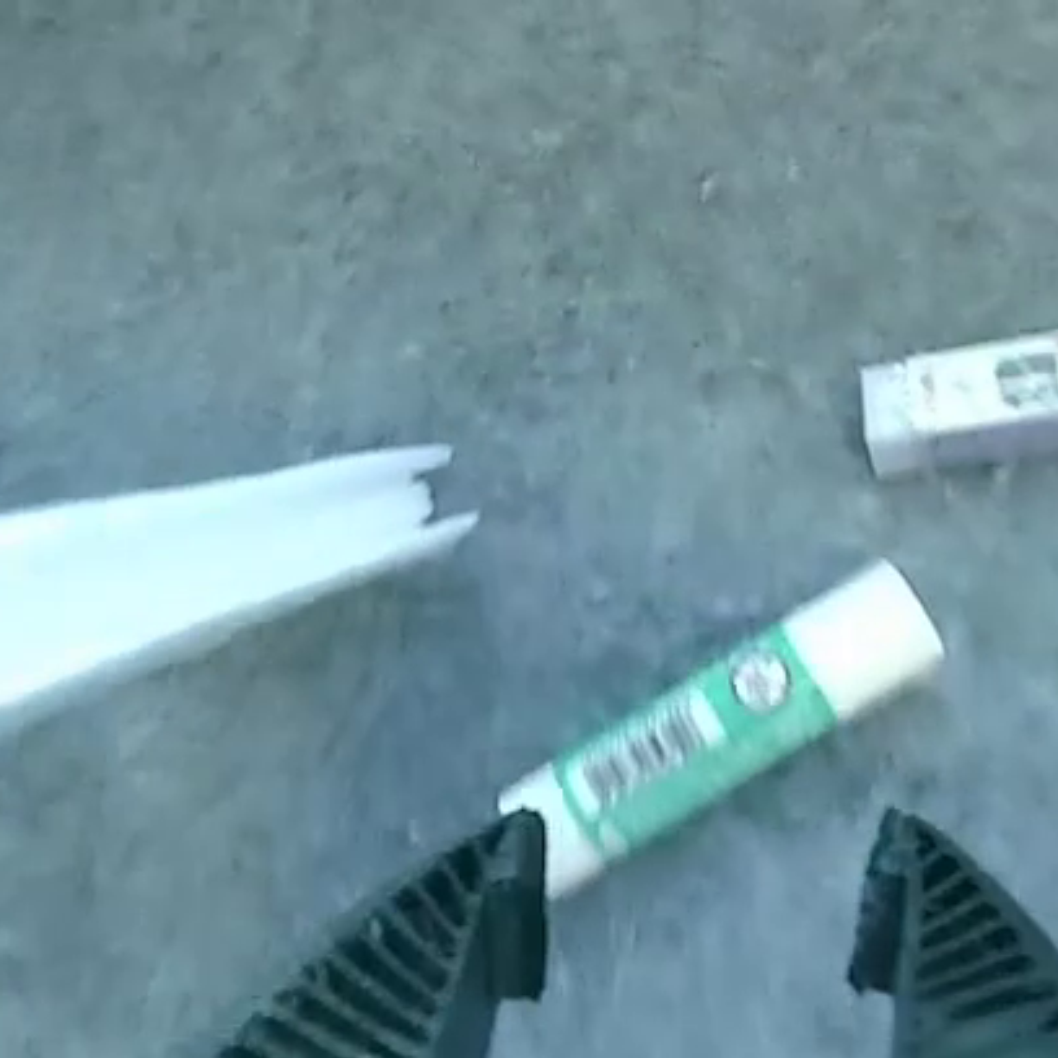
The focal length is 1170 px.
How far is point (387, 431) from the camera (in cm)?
25.7
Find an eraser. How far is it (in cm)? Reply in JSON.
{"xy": [1038, 390], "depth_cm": 20.0}
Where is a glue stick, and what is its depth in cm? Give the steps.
Location: (722, 717)
Edges: (691, 674), (752, 777)
Size in the image = sqrt((752 - 691)^2 + (777 - 674)^2) = 120 px
Real size ≈ 2.0 cm
Depth = focal length * real size / size in the image = 1170 * 2.0 / 120 = 19.5 cm
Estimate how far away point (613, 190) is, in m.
0.259
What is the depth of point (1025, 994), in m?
0.099
